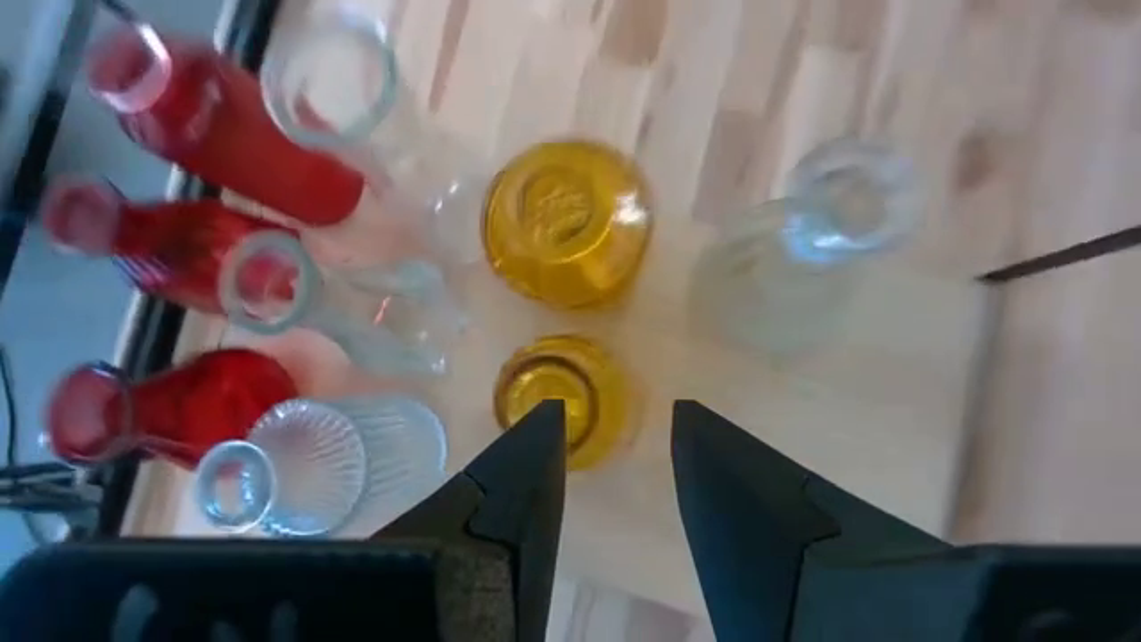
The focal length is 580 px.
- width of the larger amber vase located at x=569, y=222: 0.07 metres
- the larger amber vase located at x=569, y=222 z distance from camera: 0.22 metres
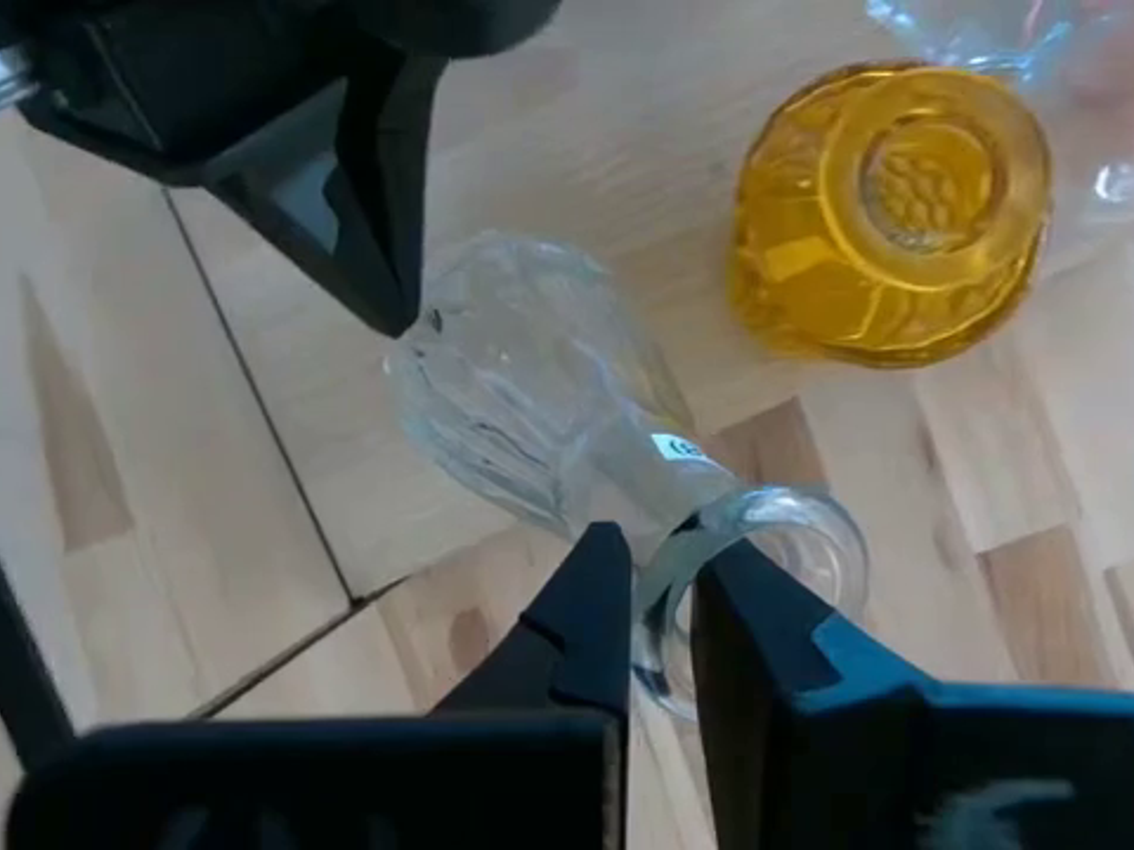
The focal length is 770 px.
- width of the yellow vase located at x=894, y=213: 0.07 metres
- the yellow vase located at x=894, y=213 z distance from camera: 0.16 metres
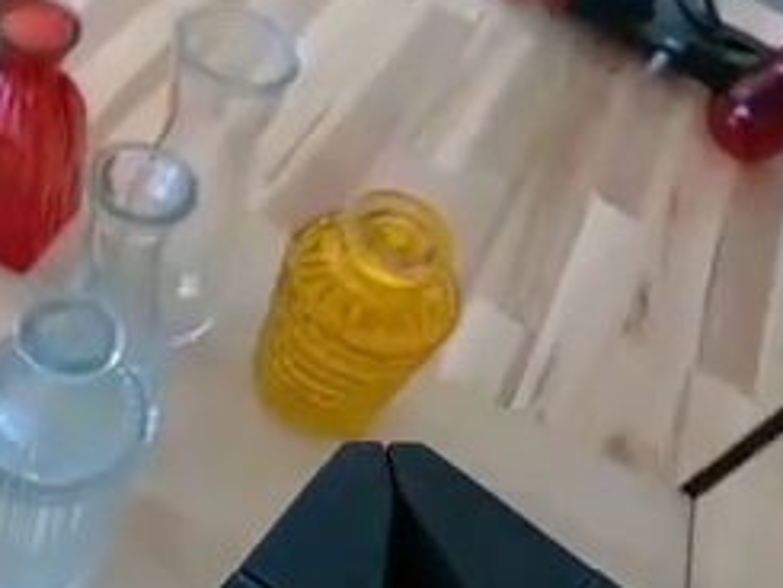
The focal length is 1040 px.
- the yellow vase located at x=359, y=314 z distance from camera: 0.39 metres
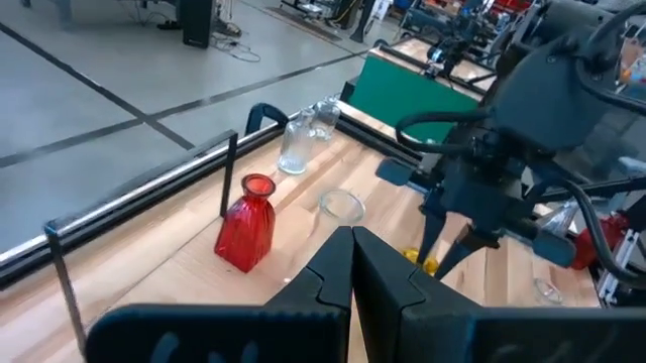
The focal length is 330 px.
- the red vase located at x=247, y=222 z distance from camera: 0.36 metres
